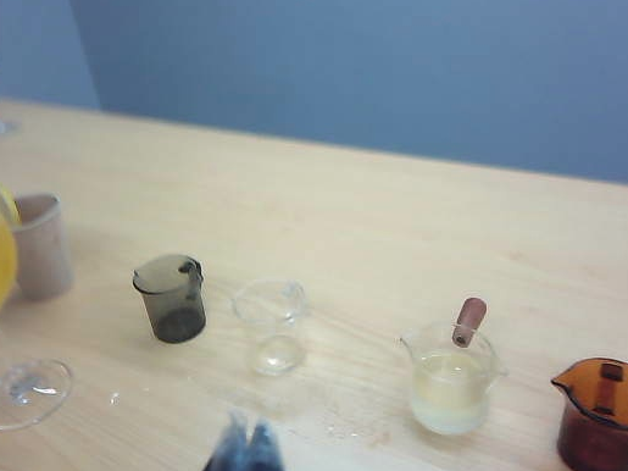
[request] The spot at column 524, row 183 farther than the spot at column 287, row 366 by?
[reply] 224 mm.
[request] Which one is more distant from the lens: the spot at column 621, row 438 or the spot at column 429, row 147?
[reply] The spot at column 429, row 147.
[request] Estimate the camera's range to the spot at column 171, row 88.
[reply] 2431 mm.
[request] Let me know the depth of the spot at column 322, row 121.
[reply] 2086 mm.
[request] what is distance between the spot at column 524, row 183 and the spot at column 322, row 121
[reply] 1452 mm.
[request] From where this photo was taken, how far away is the spot at column 488, row 293?
[reply] 535 mm.
